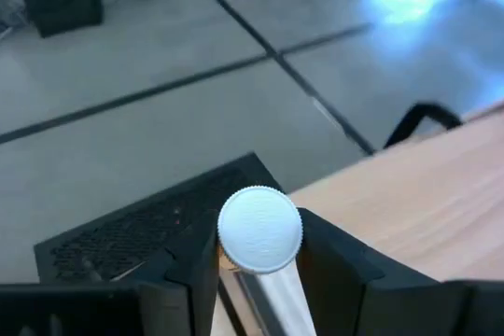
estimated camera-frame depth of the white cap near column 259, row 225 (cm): 8.9
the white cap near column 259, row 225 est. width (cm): 2.5
